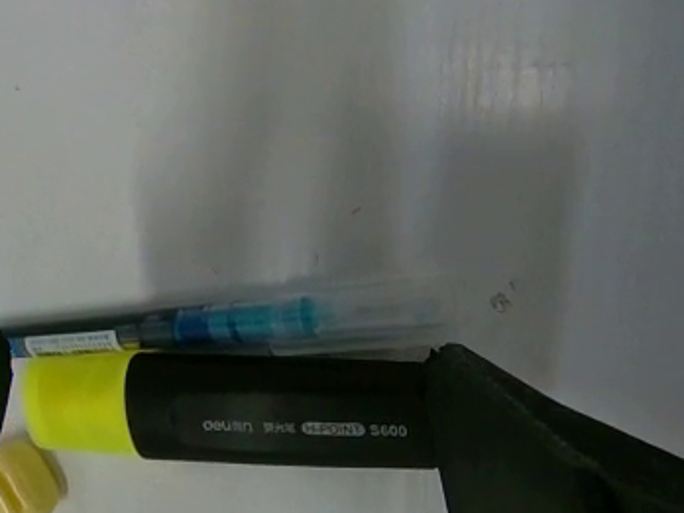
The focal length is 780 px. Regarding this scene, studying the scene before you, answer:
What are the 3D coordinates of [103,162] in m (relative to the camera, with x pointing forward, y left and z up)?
(0.184, 0.059, 0.023)

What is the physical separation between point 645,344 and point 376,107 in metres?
0.071

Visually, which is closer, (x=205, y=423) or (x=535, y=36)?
(x=535, y=36)

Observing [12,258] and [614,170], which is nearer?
[614,170]

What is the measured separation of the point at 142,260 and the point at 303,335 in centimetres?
4.6

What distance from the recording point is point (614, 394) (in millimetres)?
163

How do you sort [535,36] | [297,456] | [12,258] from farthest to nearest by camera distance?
[12,258], [297,456], [535,36]

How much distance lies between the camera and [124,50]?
0.176 metres

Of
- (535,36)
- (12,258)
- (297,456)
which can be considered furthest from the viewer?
(12,258)

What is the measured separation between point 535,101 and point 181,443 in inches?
4.26

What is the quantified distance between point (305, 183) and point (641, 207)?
6.7 cm

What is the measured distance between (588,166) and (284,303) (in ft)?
0.228

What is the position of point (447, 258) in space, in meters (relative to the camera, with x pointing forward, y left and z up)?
(0.166, -0.022, 0.000)

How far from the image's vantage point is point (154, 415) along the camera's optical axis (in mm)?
179

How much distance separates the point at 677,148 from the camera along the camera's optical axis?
0.149m

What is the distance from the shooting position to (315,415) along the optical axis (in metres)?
0.170

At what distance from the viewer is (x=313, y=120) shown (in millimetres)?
167

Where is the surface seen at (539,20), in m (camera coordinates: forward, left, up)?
(0.150, -0.036, 0.044)

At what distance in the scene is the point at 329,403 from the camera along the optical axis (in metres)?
0.169

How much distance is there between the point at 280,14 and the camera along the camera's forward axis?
0.163 metres

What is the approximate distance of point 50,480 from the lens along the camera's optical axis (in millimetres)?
212

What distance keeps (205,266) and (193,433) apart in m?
0.040
